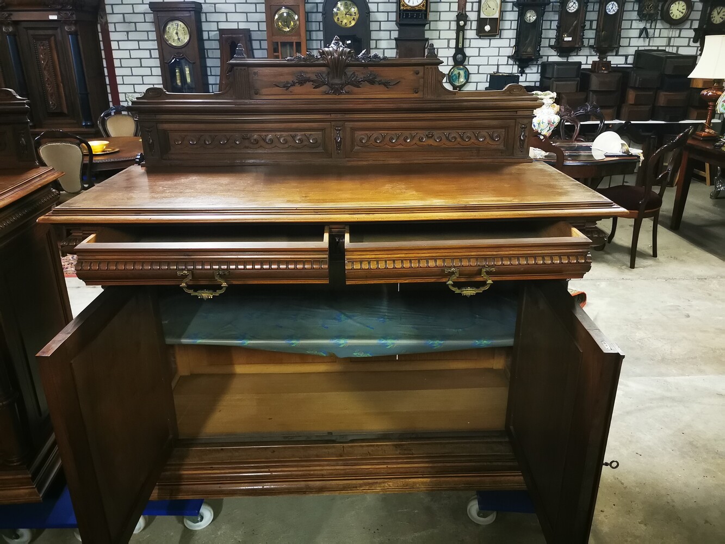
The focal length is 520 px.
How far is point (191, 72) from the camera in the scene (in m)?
5.55

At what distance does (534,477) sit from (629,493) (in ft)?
1.85

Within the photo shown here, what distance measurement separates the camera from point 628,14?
19.0 ft

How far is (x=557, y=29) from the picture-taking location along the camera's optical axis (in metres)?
5.75

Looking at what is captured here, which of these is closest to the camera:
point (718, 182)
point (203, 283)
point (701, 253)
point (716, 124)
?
point (203, 283)

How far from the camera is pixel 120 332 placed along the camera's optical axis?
4.22ft

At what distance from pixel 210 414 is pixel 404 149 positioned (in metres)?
1.09

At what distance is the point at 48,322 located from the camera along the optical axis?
5.41ft

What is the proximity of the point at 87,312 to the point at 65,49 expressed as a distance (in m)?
5.50

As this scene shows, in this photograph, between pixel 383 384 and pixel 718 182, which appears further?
pixel 718 182

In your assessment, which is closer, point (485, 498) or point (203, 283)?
point (203, 283)

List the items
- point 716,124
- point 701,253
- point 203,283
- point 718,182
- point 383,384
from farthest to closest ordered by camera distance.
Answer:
point 716,124
point 718,182
point 701,253
point 383,384
point 203,283

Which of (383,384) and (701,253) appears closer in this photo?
(383,384)

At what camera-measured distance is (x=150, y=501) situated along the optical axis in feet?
5.08

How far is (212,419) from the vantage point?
172 cm

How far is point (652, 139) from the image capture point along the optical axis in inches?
162

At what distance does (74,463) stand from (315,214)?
73cm

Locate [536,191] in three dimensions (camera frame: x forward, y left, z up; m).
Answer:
(1.35, -0.45, 0.21)

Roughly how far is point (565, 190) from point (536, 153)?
218 centimetres

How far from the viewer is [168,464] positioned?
158 cm

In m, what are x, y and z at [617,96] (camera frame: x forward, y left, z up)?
(5.61, -2.76, 1.90)

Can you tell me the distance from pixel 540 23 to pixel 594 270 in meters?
3.41

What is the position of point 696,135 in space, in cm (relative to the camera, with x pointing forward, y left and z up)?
(394, -255, 104)
